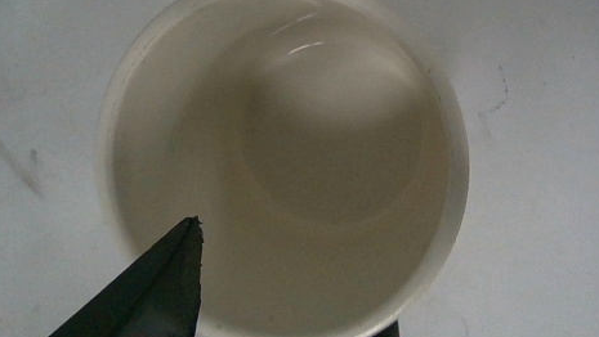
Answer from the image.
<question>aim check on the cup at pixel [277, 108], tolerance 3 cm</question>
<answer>No</answer>
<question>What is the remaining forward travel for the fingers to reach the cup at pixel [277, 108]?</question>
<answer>That'd be 0.108 m.</answer>
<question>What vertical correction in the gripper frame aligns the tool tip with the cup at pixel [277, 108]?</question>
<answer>It's 0.038 m down.</answer>
